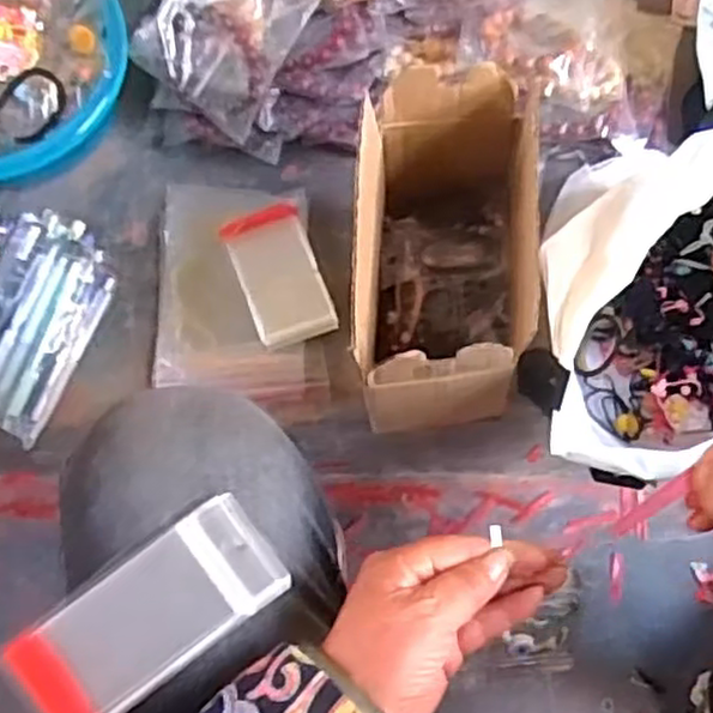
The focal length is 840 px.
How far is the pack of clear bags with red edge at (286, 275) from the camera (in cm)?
70.2
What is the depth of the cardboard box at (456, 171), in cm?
61.3
